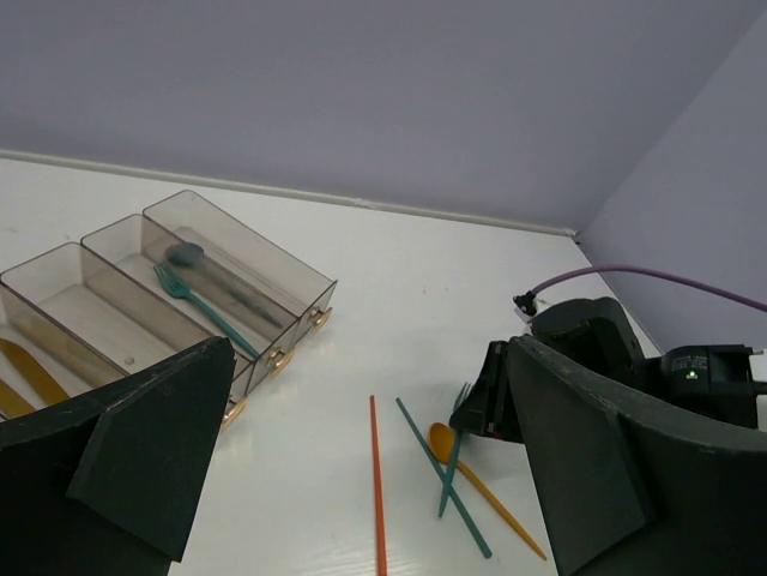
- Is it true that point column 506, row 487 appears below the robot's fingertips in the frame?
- Yes.
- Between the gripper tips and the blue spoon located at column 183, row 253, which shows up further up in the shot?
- The blue spoon located at column 183, row 253 is further up in the shot.
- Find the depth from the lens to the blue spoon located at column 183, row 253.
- Looking through the camera, the blue spoon located at column 183, row 253 is about 528 millimeters away.
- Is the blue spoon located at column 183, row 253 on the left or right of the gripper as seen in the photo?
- Relative to my fingers, the blue spoon located at column 183, row 253 is on my left.
